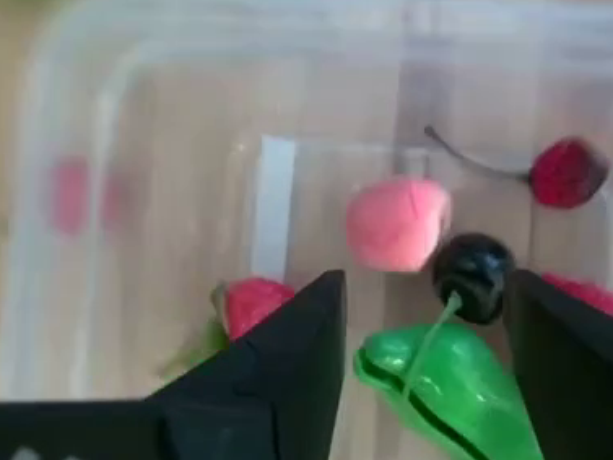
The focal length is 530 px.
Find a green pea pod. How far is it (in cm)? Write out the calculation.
Pixel: (464, 410)
Edges: (433, 441), (503, 369)
Apparent size = √((503 − 433)² + (441 − 369)²) = 100 px
True size ≈ 2.7 cm
Depth = focal length × true size ÷ apparent size = 530 × 2.7 ÷ 100 = 14.3 cm
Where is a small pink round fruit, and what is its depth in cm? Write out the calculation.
Pixel: (399, 210)
Edges: (394, 270), (401, 177)
Apparent size = √((401 − 394)² + (270 − 177)²) = 93 px
True size ≈ 2.6 cm
Depth = focal length × true size ÷ apparent size = 530 × 2.6 ÷ 93 = 14.8 cm
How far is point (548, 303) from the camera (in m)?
0.086
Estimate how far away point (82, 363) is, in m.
0.193
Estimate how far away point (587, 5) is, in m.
0.162
